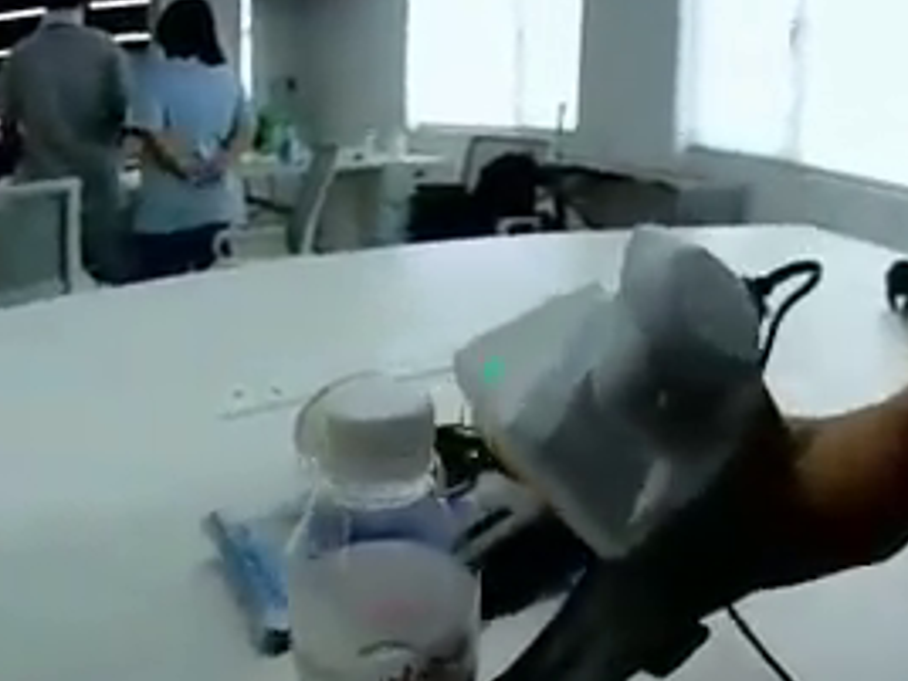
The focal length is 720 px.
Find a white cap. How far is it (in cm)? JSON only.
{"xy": [377, 418], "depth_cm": 18.1}
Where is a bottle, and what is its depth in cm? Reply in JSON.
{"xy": [387, 608], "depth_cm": 19.5}
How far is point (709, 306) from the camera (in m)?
0.15
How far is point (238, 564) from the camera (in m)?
0.39
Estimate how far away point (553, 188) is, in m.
2.96
